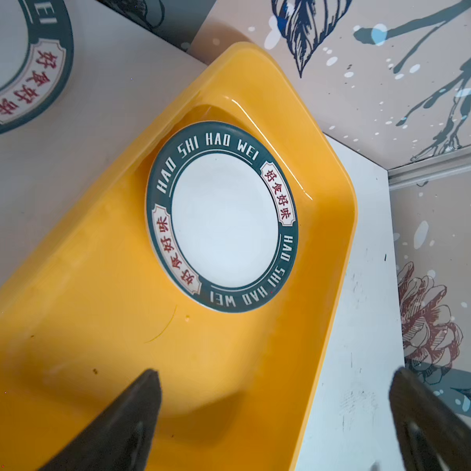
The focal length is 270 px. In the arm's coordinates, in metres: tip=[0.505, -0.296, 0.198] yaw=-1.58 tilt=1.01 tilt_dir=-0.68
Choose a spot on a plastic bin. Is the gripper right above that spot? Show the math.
Plastic bin: pixel (82, 326)
Spot straight below the gripper: (118, 340)
Offset right in the picture ≈ -0.026 m
Offset up in the picture ≈ 0.012 m
Picture right, in the arm's axes = (cos(yaw), sin(yaw)) = (cos(-1.58), sin(-1.58)) = (-0.009, -1.000)
Picture up, in the arm's axes = (-sin(yaw), cos(yaw)) = (1.000, -0.009)
Move = offset right * picture right + offset up * picture up = -0.026 * (-0.009, -1.000) + 0.012 * (1.000, -0.009) = (0.012, 0.026) m
Goal = tip + move = (0.505, -0.296) + (0.012, 0.026) = (0.517, -0.270) m
Length of the move = sqrt(0.012^2 + 0.026^2) = 0.029 m
Lined up (within 0.02 m)? 0.029 >= 0.02, so no
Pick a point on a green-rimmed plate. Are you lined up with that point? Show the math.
Green-rimmed plate: pixel (223, 216)
Spot straight below the gripper: (118, 340)
Offset right in the picture ≈ 0.079 m
Offset up in the picture ≈ 0.110 m
Picture right, in the arm's axes = (cos(yaw), sin(yaw)) = (cos(-1.58), sin(-1.58)) = (-0.009, -1.000)
Picture up, in the arm's axes = (-sin(yaw), cos(yaw)) = (1.000, -0.009)
Move = offset right * picture right + offset up * picture up = 0.079 * (-0.009, -1.000) + 0.110 * (1.000, -0.009) = (0.109, -0.080) m
Goal = tip + move = (0.505, -0.296) + (0.109, -0.080) = (0.614, -0.376) m
Length of the move = sqrt(0.109^2 + (-0.080)^2) = 0.135 m
Lined up (within 0.02 m)? 0.135 >= 0.02, so no
